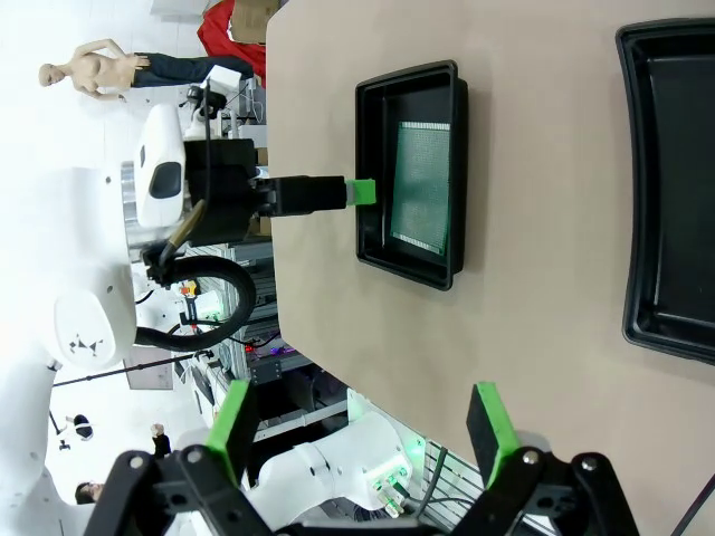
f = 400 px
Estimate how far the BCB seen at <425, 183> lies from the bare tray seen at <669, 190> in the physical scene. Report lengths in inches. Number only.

8.8

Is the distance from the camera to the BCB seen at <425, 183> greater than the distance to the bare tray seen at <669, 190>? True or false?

True

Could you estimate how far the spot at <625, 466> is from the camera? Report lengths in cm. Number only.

22.8

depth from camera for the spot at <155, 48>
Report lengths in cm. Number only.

263.7

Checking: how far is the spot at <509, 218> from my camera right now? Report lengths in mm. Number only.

297

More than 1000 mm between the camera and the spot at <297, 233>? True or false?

False

